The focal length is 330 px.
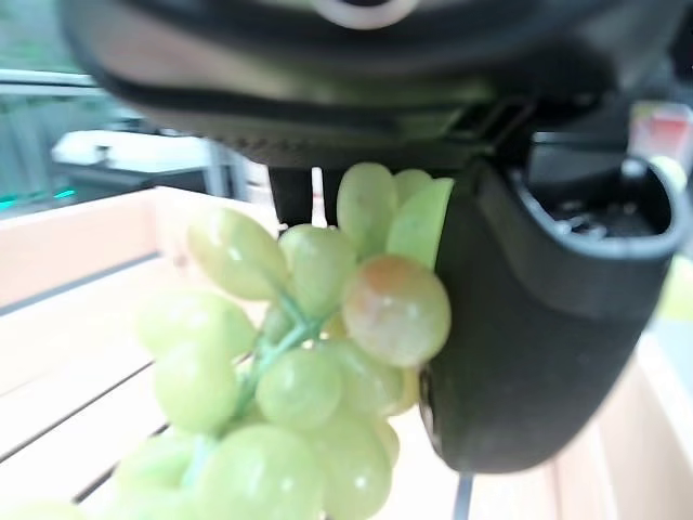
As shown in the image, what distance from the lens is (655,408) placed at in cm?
11.8

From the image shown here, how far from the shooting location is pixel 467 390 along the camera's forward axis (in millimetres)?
66

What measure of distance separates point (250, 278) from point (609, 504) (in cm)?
18.5

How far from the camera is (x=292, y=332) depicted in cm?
8.3

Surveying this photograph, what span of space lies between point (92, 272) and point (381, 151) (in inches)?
13.21

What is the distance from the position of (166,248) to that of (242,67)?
14.13 inches

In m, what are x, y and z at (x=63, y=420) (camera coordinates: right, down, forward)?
(-0.224, 0.113, 0.239)

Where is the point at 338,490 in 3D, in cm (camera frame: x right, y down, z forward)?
(-0.6, 5.1, 7.5)

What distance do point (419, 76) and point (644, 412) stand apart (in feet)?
0.499

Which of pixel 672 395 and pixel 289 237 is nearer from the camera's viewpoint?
pixel 289 237

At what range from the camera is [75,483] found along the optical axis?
0.202 meters

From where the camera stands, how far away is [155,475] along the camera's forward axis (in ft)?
0.274

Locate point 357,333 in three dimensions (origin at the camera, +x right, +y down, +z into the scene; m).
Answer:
(-0.001, 0.014, 0.072)

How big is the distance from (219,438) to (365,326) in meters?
0.047

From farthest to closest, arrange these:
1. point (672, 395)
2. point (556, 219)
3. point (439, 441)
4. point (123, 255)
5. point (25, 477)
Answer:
1. point (123, 255)
2. point (25, 477)
3. point (672, 395)
4. point (439, 441)
5. point (556, 219)

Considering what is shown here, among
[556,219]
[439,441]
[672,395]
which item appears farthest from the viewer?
[672,395]

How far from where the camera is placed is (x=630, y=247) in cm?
4.6

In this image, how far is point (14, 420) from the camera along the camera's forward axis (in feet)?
0.778

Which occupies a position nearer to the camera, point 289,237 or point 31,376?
point 289,237

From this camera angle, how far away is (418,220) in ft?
0.236

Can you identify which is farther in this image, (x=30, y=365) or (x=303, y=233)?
(x=30, y=365)

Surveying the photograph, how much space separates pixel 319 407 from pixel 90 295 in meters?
0.319

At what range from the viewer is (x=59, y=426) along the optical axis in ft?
0.770
